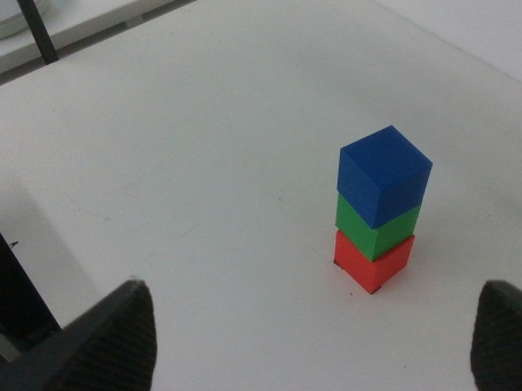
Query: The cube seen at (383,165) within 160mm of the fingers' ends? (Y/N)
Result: N
